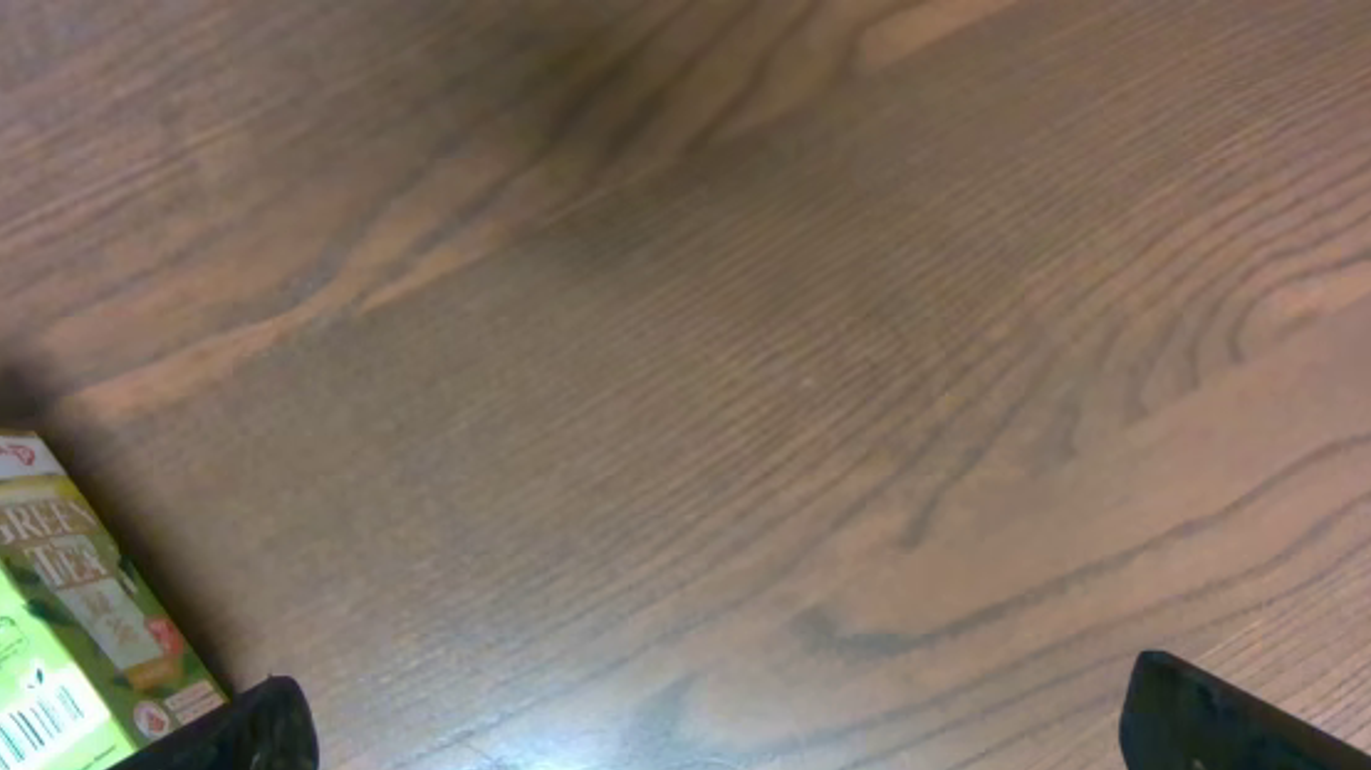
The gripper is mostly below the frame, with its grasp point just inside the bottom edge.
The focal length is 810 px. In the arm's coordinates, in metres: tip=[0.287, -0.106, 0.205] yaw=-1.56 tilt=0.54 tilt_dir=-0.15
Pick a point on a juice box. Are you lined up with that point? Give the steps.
Juice box: pixel (60, 672)
Going straight down, the gripper lands at: (647, 589)
Offset right in the image ~ -0.175 m
Offset up in the image ~ -0.021 m
Image right, in the arm's axes = (cos(yaw), sin(yaw)) = (cos(-1.56), sin(-1.56)) = (0.011, -1.000)
Image up, in the arm's axes = (-sin(yaw), cos(yaw)) = (1.000, 0.011)
Move = offset right * image right + offset up * image up = -0.175 * (0.011, -1.000) + (-0.021) * (1.000, 0.011) = (-0.023, 0.175) m
Target = tip + move = (0.287, -0.106) + (-0.023, 0.175) = (0.264, 0.069) m
Length of the move = sqrt((-0.023)**2 + 0.175**2) = 0.177 m
Lined up (within 0.02 m)? 0.177 >= 0.02, so no
